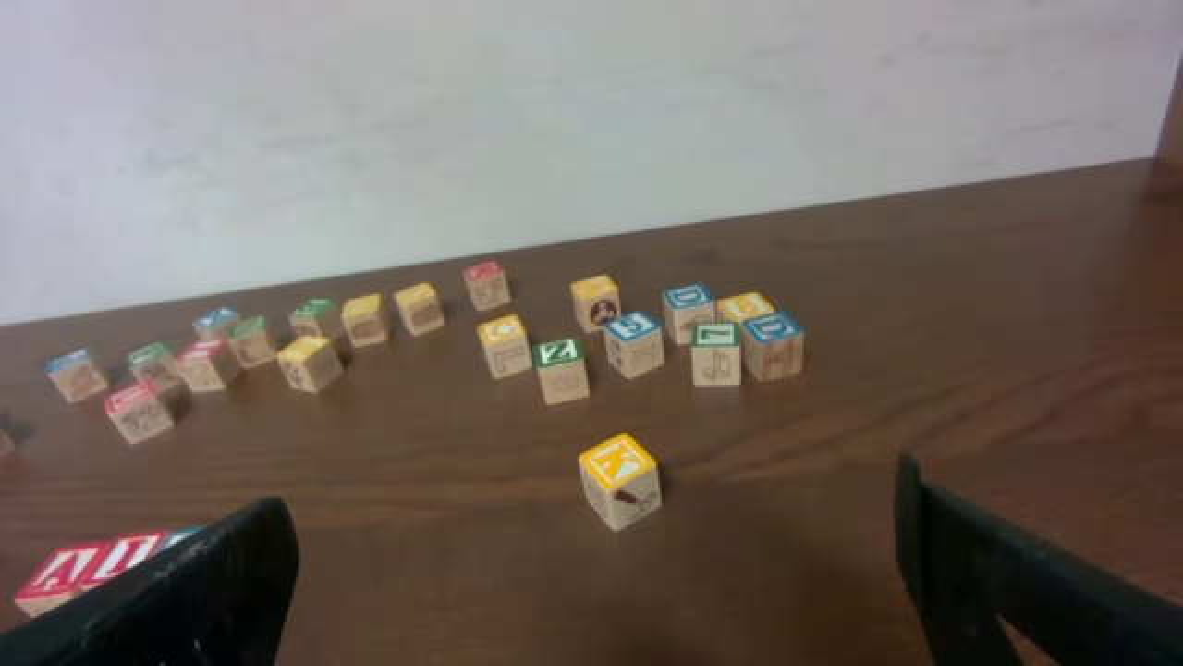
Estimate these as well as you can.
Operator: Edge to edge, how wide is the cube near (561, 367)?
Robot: 29 millimetres
